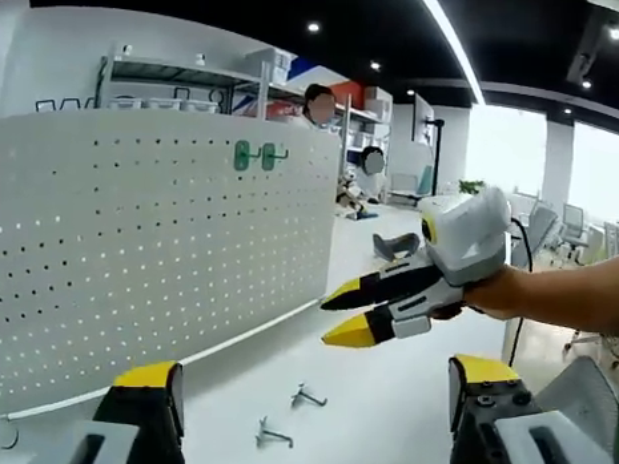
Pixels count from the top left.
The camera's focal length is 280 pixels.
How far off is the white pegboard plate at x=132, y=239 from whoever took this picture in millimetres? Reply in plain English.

Looking through the camera, the white pegboard plate at x=132, y=239 is about 292 mm away.

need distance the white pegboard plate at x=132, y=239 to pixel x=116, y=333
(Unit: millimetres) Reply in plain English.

Going straight from the white pegboard plate at x=132, y=239 to pixel x=116, y=333 covers 130 mm.

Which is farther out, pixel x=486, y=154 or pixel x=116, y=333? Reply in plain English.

Comparing pixel x=486, y=154 with pixel x=116, y=333, the object at greater depth is pixel x=486, y=154.

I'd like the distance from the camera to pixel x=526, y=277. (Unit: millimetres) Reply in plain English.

The camera is separated from pixel x=526, y=277 by 211 mm.

